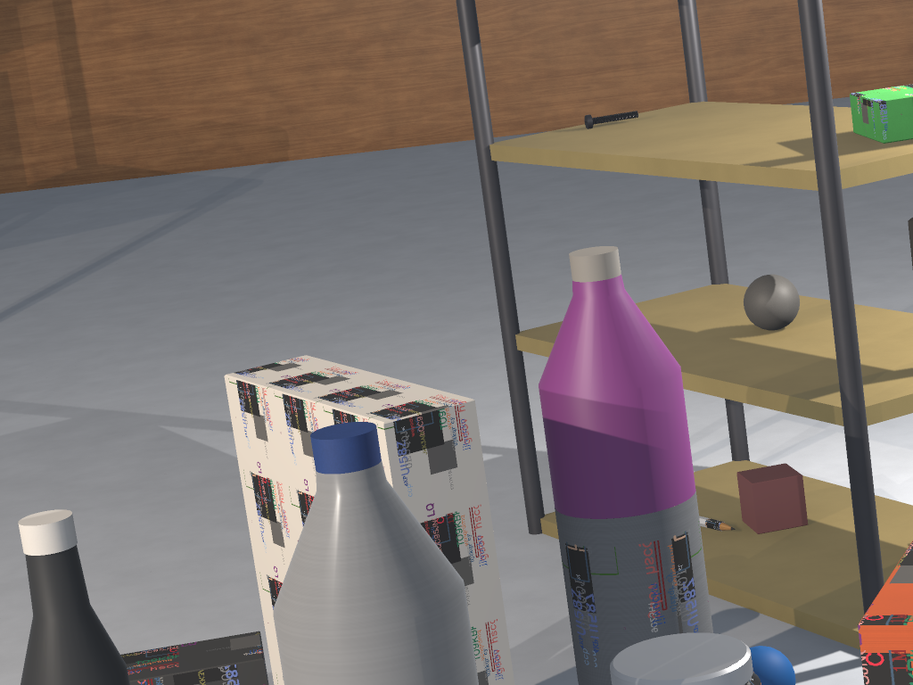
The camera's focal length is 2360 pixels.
<question>How far from the camera would you say the bolt seen at (608, 119) is, in metres?</question>
<answer>1.91</answer>
<question>Measured side to side, is the block seen at (772, 499) larger than 0.03 m? Reply YES or NO.</question>
<answer>YES.</answer>
<question>Before I do anything, I need to know how wide the ball seen at (771, 302) is. Give it in metres.</question>
<answer>0.04</answer>
